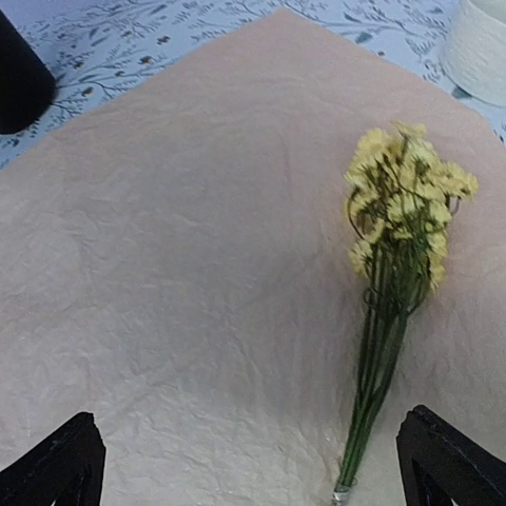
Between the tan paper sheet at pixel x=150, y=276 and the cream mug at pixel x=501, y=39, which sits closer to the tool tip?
tan paper sheet
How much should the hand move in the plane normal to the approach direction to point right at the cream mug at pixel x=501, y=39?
right 20.6 cm, then up 15.5 cm
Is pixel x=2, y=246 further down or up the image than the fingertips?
up
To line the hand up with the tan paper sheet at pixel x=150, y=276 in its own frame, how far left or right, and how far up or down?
left 6.7 cm, then down 3.2 cm
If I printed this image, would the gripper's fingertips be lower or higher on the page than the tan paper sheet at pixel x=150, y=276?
lower
